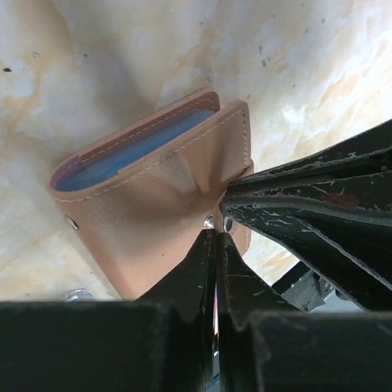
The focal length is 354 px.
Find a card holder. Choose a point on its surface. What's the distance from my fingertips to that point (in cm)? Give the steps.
Where the fingertips would meet: at (215, 241), depth: about 14.9 cm
Card holder: at (148, 212), depth: about 12.4 cm
Ahead = object depth - fingertip depth = 12.4 - 14.9 = -2.5 cm
Right of the fingertips: about -2.3 cm
Down from the fingertips: about -1.3 cm
Total distance = sqrt(ahead^2 + right^2 + down^2) = sqrt((-2.5)^2 + (-2.3)^2 + (-1.3)^2) = 3.6 cm
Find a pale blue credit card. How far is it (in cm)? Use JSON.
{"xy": [132, 151], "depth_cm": 12.2}
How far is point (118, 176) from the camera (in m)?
0.111
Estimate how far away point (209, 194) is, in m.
0.137
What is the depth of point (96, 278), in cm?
16.9
